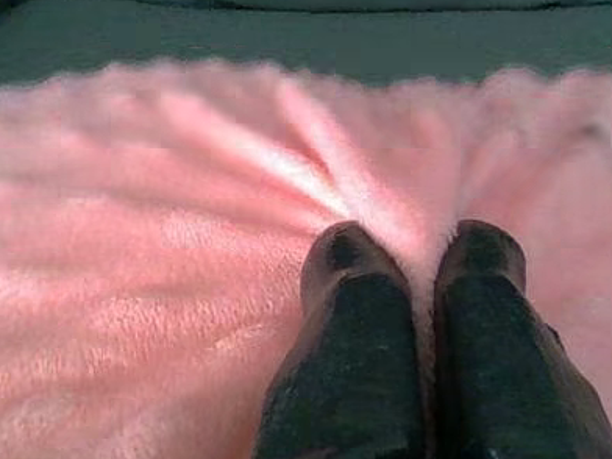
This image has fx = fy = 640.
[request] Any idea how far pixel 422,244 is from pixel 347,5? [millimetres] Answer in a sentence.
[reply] The vector from pixel 422,244 to pixel 347,5 has a length of 385 millimetres.
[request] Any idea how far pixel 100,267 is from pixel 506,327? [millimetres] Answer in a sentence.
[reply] The vector from pixel 100,267 to pixel 506,327 has a length of 76 millimetres.
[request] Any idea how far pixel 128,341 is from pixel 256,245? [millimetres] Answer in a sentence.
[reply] The vector from pixel 128,341 to pixel 256,245 has a length of 27 millimetres.
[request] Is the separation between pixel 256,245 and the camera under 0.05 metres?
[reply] no
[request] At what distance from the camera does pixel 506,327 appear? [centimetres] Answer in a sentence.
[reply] Pixel 506,327 sits 6.5 centimetres from the camera.
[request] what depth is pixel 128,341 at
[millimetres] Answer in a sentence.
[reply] The distance from the camera to pixel 128,341 is 100 millimetres.
